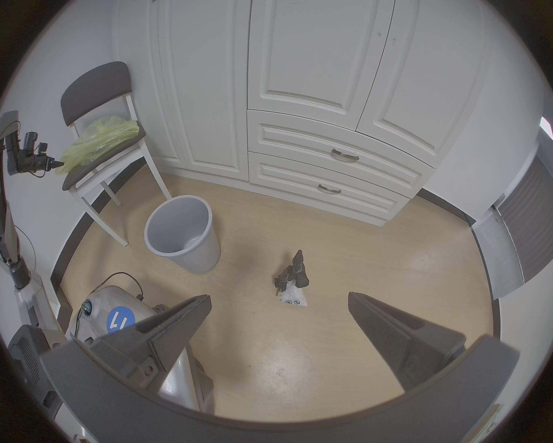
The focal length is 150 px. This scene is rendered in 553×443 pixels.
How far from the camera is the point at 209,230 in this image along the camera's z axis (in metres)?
0.401

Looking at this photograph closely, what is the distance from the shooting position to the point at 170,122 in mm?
545

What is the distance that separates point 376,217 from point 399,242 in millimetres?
239

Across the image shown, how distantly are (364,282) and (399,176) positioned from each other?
19.02 inches

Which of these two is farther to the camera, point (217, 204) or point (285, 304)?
point (217, 204)

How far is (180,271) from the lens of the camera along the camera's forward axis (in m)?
0.538

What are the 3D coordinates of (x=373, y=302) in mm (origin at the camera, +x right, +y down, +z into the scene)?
(55, 45, 69)

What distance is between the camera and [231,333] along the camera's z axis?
43.6 centimetres

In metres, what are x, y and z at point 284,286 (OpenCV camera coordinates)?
(0.027, 0.214, 0.478)

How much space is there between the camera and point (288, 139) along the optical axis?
0.527 metres

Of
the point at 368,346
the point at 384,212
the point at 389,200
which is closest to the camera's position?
the point at 368,346

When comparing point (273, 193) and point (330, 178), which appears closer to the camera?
point (330, 178)

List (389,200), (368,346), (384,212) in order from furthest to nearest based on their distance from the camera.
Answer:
(384,212)
(389,200)
(368,346)

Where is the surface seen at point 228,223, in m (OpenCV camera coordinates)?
(-0.231, 0.006, 0.701)

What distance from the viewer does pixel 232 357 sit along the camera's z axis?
15.20 inches

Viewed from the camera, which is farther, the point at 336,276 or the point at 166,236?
the point at 336,276

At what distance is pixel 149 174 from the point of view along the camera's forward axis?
87.4 centimetres

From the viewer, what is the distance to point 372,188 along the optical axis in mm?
591

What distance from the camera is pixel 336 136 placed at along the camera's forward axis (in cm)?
47.0

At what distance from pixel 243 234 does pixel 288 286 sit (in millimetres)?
313

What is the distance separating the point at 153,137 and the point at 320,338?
126.3cm

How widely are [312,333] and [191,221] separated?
62.9 centimetres

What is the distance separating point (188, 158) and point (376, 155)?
0.915 meters
